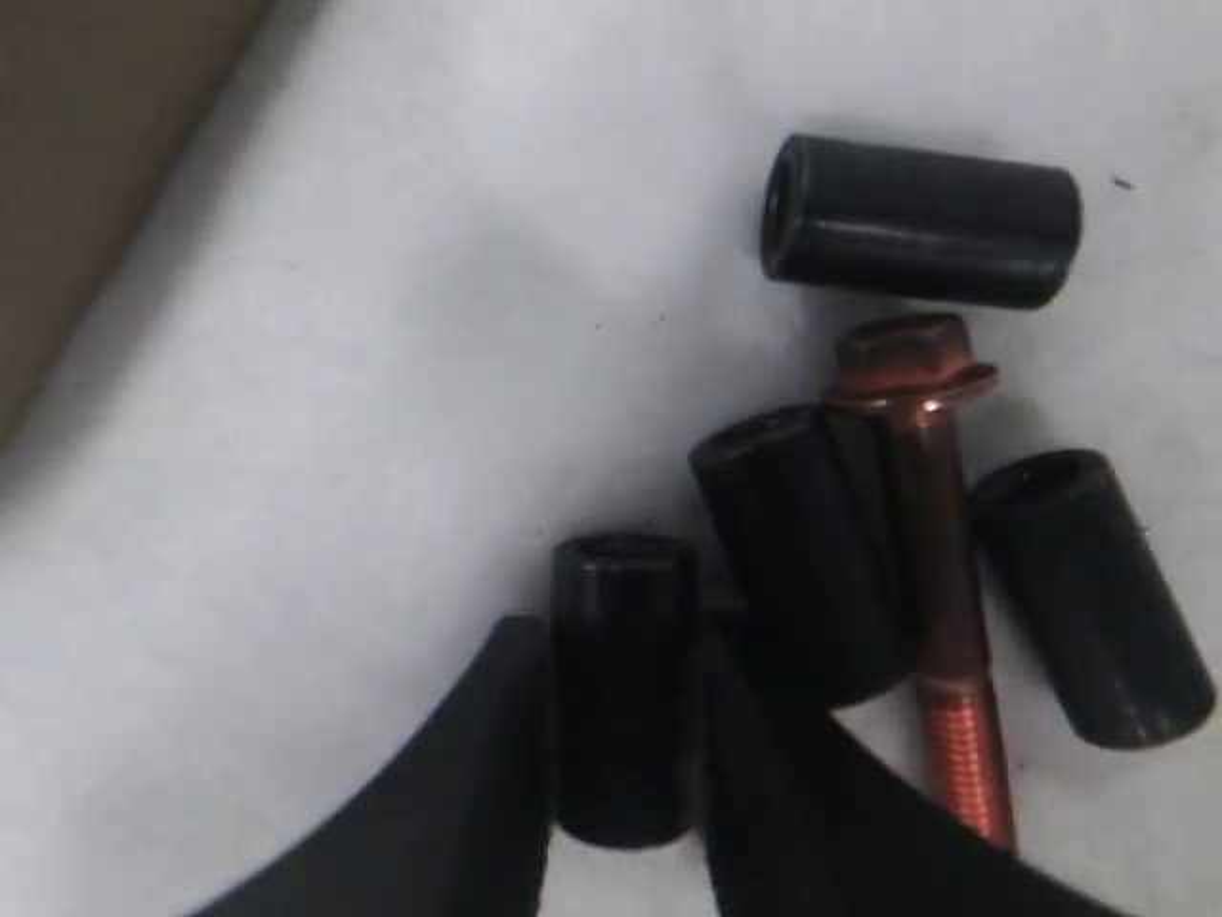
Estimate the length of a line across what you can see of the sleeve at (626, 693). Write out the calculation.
Physical size: about 3.5 cm
Endpoints: (626, 532), (626, 849)
Apparent size = 849 - 532 = 317 px
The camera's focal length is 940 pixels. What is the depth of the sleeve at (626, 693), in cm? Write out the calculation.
Depth = focal length * physical size / apparent size = 940 * 3.5 / 317 = 10.4 cm
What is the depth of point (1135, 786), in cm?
13.3
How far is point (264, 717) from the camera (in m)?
0.12
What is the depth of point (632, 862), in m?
0.13
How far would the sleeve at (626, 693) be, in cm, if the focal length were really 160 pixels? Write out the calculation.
Depth = focal length * physical size / apparent size = 160 * 3.5 / 317 = 1.8 cm
